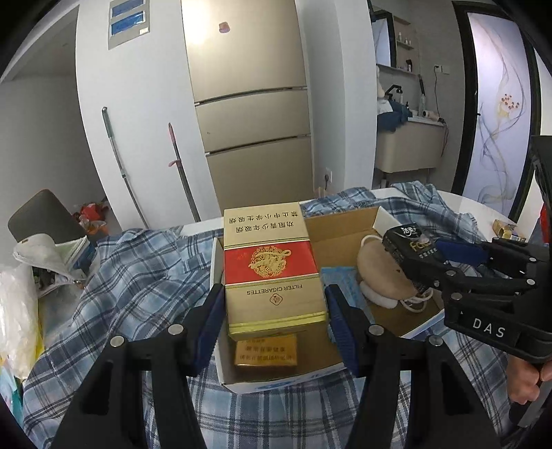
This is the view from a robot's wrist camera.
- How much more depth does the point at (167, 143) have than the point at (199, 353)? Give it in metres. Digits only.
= 1.16
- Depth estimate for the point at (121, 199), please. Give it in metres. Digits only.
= 1.32
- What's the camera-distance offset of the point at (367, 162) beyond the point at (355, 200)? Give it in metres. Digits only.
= 0.83
